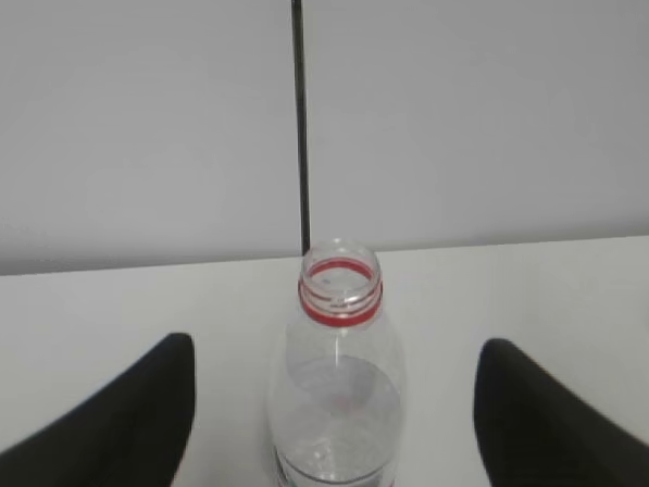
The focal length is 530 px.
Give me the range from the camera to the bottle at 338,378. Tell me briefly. Close to 8.2in.
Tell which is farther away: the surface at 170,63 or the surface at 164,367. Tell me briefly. The surface at 170,63, by depth.
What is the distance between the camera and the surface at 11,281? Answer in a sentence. The camera is 19.9in from the surface at 11,281.
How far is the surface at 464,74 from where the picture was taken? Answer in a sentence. The depth is 16.4in.
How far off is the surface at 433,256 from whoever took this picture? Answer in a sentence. I'd estimate 20.6in.
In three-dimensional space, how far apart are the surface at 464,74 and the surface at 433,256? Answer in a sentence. They're about 7.1in apart.
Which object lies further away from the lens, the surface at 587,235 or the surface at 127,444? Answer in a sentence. I think the surface at 587,235.
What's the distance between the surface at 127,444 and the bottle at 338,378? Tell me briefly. About 5.1in.
